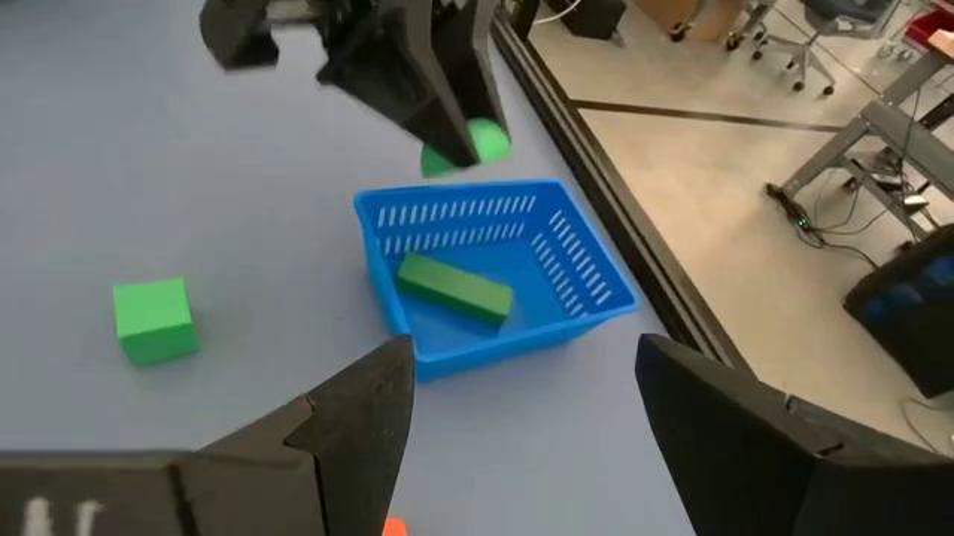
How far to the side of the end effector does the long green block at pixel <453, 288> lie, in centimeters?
Left: 2.7cm.
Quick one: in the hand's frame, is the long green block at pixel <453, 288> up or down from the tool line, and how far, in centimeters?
Down: 6.3cm.
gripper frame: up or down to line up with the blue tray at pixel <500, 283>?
Down.
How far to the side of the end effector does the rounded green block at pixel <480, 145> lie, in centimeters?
Left: 1.0cm.
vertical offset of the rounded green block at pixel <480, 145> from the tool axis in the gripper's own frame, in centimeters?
Up: 3.1cm.
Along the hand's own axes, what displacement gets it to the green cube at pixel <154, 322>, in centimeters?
Left: 16.2cm, down: 4.5cm, forward: 10.2cm.
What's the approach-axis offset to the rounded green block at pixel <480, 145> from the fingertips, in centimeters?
14.2cm.
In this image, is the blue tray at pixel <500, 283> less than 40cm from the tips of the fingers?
Yes.
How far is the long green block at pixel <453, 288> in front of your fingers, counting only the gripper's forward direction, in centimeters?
18.8cm.
